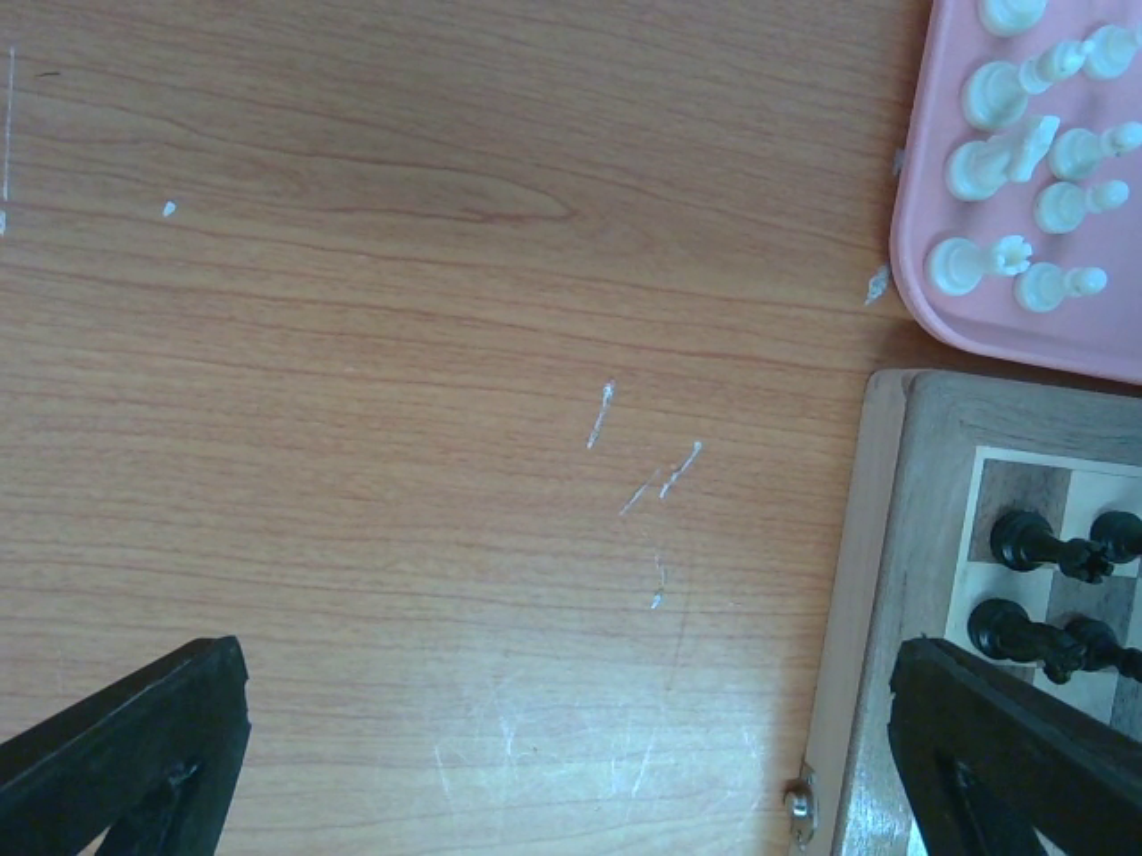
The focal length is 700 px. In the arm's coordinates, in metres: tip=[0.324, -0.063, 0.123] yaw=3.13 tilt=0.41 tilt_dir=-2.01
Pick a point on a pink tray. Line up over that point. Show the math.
Pink tray: at (1092, 337)
Spot straight below the gripper: (501, 525)
Gap right in the image ≈ 0.193 m
Gap up in the image ≈ 0.057 m
Image right, in the arm's axes = (cos(yaw), sin(yaw)) = (cos(3.13), sin(3.13)) = (-1.000, 0.012)
Image up, in the arm's axes = (-sin(yaw), cos(yaw)) = (-0.012, -1.000)
Move = gap right × image right + gap up × image up = 0.193 × (-1.000, 0.012) + 0.057 × (-0.012, -1.000) = (-0.194, -0.055) m
Target = tip + move = (0.324, -0.063) + (-0.194, -0.055) = (0.130, -0.118) m
Length of the move = √((-0.194)² + (-0.055)²) = 0.202 m
Lined up already (within 0.02 m)? 0.202 ≥ 0.02, so no
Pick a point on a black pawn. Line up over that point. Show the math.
Black pawn: at (1025, 543)
Spot straight below the gripper: (501, 525)
Gap right in the image ≈ 0.145 m
Gap up in the image ≈ -0.003 m
Image right, in the arm's axes = (cos(yaw), sin(yaw)) = (cos(3.13), sin(3.13)) = (-1.000, 0.012)
Image up, in the arm's axes = (-sin(yaw), cos(yaw)) = (-0.012, -1.000)
Move = gap right × image right + gap up × image up = 0.145 × (-1.000, 0.012) + (-0.003) × (-0.012, -1.000) = (-0.145, 0.005) m
Target = tip + move = (0.324, -0.063) + (-0.145, 0.005) = (0.179, -0.058) m
Length of the move = √((-0.145)² + 0.005²) = 0.145 m
Lined up already (within 0.02 m)? 0.145 ≥ 0.02, so no
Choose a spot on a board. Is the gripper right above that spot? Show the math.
Board: at (957, 450)
Spot straight below the gripper: (501, 525)
Gap right in the image ≈ 0.128 m
Gap up in the image ≈ 0.022 m
Image right, in the arm's axes = (cos(yaw), sin(yaw)) = (cos(3.13), sin(3.13)) = (-1.000, 0.012)
Image up, in the arm's axes = (-sin(yaw), cos(yaw)) = (-0.012, -1.000)
Move = gap right × image right + gap up × image up = 0.128 × (-1.000, 0.012) + 0.022 × (-0.012, -1.000) = (-0.128, -0.020) m
Target = tip + move = (0.324, -0.063) + (-0.128, -0.020) = (0.196, -0.083) m
Length of the move = √((-0.128)² + (-0.020)²) = 0.130 m
Lined up (within 0.02 m)? 0.130 ≥ 0.02, so no
